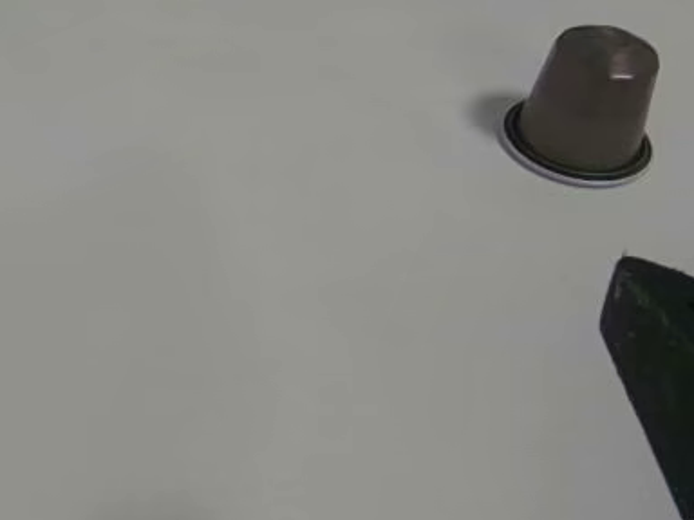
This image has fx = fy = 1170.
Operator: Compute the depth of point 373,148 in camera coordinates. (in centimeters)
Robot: 34.8 centimeters
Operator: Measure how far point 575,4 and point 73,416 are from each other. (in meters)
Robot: 0.245 meters
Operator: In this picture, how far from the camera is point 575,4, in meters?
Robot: 0.423 meters
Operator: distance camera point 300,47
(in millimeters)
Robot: 383 millimeters
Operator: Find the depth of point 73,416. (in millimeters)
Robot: 259 millimeters
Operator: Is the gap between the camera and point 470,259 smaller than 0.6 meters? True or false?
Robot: True
